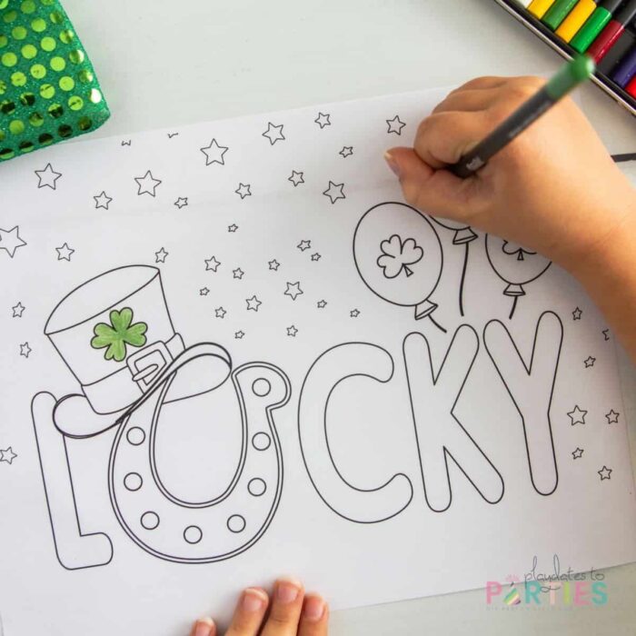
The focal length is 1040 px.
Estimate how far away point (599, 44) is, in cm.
34.3
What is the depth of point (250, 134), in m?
0.35
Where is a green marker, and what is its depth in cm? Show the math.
Position in the image: (526, 115)
Opposite edges: (453, 173), (590, 59)
Size in the image = √((590 − 453)² + (173 − 59)²) = 178 px
Actual size ≈ 4.8 cm
Distance = focal length × actual size ÷ size in the image = 1040 × 4.8 ÷ 178 = 28.0 cm
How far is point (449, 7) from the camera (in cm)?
35.1
